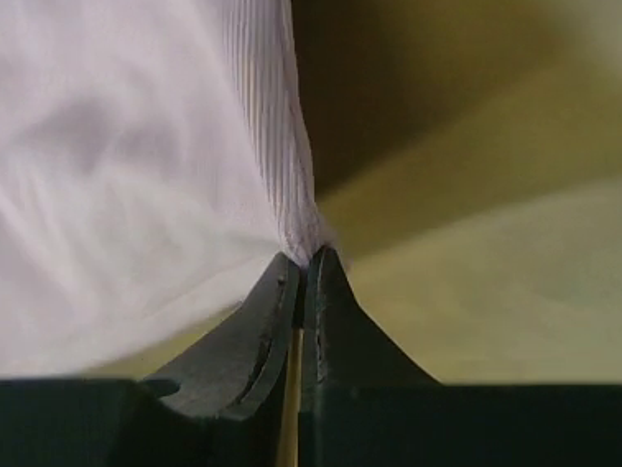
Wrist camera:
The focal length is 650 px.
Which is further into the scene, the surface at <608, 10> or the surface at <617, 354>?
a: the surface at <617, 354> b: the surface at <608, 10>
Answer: a
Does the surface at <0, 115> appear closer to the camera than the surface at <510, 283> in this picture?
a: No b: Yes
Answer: a
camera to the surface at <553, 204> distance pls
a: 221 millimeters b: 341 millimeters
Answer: a
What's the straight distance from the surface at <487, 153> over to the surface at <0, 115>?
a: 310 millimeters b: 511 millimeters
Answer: a
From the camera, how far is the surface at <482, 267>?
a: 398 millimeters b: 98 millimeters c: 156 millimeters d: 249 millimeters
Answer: d
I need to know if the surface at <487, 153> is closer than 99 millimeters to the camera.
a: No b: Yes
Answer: a
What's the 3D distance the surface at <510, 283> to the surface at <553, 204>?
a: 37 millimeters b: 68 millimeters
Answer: a
